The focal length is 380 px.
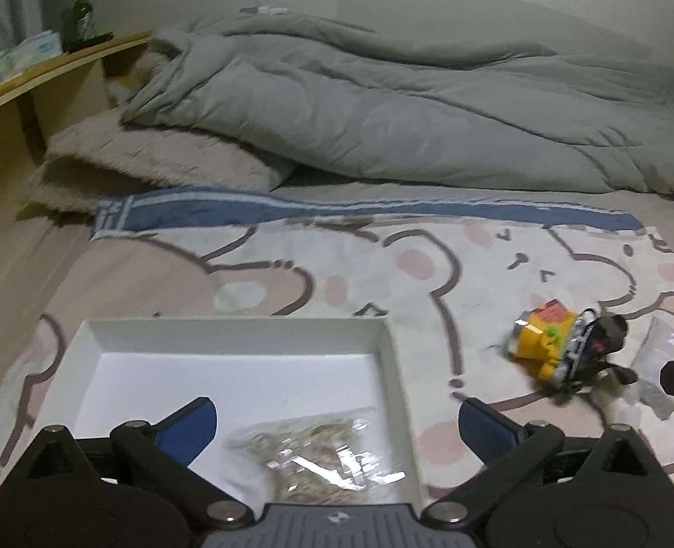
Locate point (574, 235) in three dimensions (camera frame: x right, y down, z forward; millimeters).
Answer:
(360, -68, 492)

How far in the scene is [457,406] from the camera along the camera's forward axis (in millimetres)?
315

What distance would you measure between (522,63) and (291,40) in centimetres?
61.7

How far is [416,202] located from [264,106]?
0.952ft

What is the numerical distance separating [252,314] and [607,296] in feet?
1.519

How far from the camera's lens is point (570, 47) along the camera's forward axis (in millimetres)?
888

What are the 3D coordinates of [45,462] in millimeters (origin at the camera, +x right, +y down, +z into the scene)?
(-74, 44, 64)

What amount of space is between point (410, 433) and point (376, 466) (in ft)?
0.161

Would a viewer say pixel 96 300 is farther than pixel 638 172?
No

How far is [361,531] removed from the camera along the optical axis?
5.2cm

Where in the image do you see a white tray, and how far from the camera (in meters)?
(238,321), 0.341 meters

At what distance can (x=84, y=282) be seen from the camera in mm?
411

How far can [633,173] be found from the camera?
0.643m

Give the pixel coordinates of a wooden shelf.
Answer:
[11, 96]

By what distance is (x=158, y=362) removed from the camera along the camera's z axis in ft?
1.144

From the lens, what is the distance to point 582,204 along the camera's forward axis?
2.004ft

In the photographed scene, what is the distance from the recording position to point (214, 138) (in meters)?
0.571

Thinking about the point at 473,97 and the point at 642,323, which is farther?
the point at 473,97

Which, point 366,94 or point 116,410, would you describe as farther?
point 366,94
